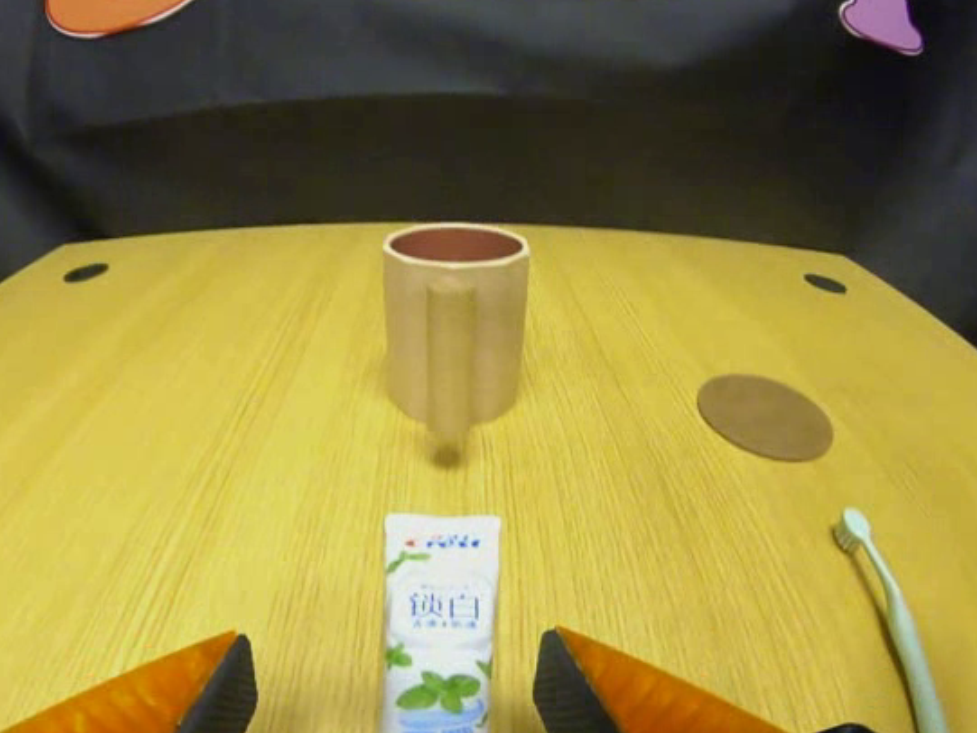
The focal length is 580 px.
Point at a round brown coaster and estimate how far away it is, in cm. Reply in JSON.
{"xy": [764, 417], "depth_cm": 29.9}
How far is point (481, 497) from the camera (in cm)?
25.8
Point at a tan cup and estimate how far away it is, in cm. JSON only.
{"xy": [454, 322], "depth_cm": 24.5}
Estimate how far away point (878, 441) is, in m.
0.273
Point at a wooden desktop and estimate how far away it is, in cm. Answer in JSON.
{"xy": [123, 475], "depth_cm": 27.0}
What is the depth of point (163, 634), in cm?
19.6
